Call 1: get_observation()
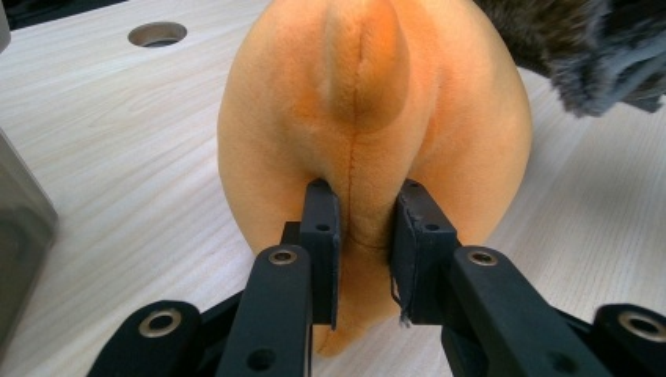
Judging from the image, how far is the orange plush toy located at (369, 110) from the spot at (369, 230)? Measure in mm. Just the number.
32
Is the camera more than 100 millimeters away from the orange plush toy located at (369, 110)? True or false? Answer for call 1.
False.
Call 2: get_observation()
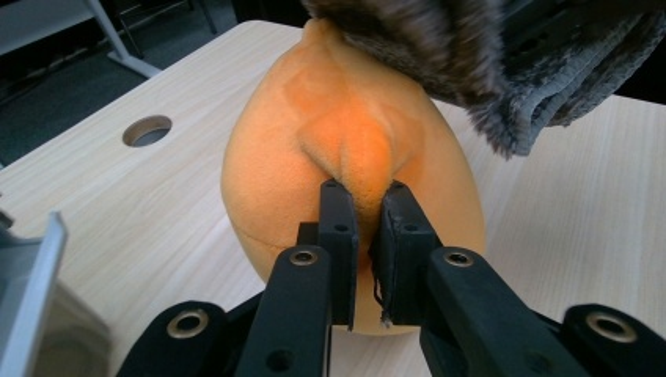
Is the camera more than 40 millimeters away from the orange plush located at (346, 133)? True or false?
True.
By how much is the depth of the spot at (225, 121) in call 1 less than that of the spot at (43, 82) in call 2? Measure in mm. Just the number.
1667
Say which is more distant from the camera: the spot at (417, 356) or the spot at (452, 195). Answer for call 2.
spot at (417, 356)
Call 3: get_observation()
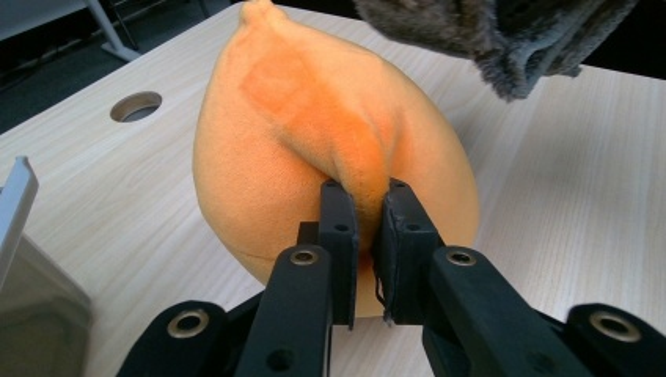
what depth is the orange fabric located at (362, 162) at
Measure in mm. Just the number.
92
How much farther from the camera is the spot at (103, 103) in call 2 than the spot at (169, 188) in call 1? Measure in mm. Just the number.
1403
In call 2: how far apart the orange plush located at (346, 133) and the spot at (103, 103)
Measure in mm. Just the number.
1890
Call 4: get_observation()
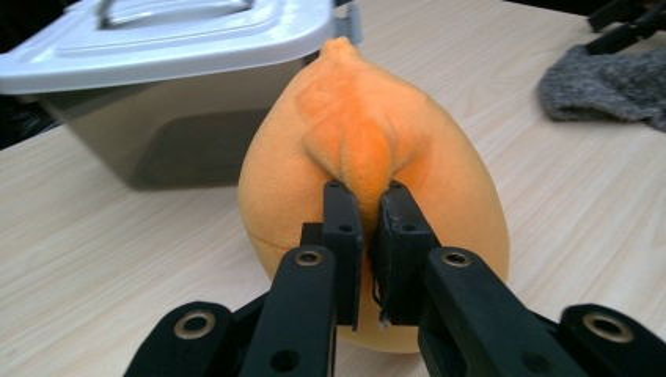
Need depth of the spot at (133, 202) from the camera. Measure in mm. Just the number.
314
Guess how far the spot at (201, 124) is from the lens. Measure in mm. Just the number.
258
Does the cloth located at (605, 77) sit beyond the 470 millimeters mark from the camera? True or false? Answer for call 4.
False.
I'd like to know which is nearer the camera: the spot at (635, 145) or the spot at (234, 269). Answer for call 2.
spot at (234, 269)
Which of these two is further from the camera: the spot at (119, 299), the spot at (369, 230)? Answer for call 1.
spot at (119, 299)
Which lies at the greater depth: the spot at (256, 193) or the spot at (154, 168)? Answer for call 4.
spot at (154, 168)
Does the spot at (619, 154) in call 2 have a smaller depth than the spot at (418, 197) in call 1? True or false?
False.
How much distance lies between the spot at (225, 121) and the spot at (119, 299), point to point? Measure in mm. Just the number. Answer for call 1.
104
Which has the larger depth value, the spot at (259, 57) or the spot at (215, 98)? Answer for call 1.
spot at (215, 98)
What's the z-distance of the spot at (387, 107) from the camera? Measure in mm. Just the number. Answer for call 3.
104
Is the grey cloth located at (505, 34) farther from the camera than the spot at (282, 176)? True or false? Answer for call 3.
True.
